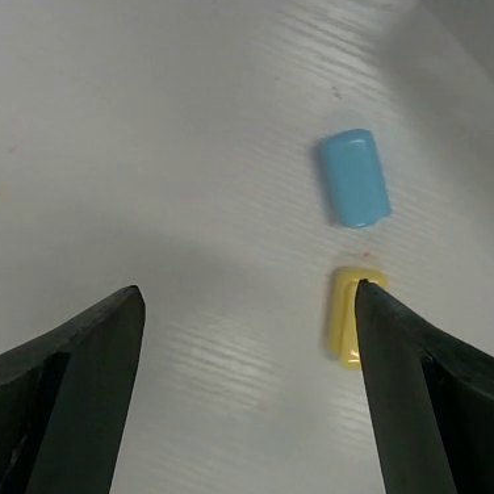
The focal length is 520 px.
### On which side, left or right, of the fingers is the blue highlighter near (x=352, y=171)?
Right.

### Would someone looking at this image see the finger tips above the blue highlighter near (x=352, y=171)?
No.

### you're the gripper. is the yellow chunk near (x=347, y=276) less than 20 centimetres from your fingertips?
Yes.

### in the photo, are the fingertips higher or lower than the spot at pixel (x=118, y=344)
Higher.

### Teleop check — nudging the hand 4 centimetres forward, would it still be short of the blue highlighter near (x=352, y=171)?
Yes.

